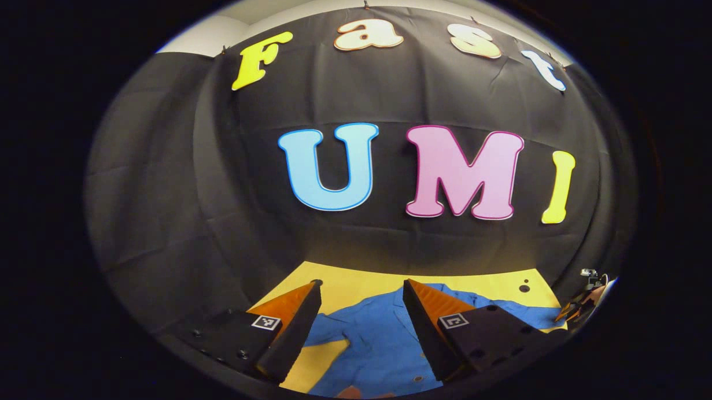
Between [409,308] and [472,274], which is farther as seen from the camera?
[472,274]

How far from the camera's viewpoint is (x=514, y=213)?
0.459m

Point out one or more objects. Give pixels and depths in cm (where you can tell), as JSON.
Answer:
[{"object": "black cloth wall", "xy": [163, 193]}, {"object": "yellow wooden tabletop", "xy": [360, 280], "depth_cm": 67.1}, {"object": "blue ribbed long-sleeved garment", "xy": [371, 344]}]

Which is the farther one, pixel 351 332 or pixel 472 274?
pixel 472 274

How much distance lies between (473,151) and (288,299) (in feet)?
1.860

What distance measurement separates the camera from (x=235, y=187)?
2.381 feet

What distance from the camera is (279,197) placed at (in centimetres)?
69.8

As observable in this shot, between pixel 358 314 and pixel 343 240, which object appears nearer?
pixel 358 314

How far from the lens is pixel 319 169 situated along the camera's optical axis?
0.594 metres

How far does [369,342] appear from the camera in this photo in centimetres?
35.4

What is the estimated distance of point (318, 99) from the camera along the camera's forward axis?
0.512m

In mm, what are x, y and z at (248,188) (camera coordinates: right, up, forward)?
(-479, 59, 725)

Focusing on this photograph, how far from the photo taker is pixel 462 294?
19.89 inches

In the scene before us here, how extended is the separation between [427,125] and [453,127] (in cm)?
8.1

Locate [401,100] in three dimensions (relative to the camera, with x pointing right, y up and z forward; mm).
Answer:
(135, 338, 469)

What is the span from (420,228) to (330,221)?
32.4cm

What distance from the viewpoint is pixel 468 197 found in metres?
0.489

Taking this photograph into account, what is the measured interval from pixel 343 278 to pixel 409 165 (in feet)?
1.804
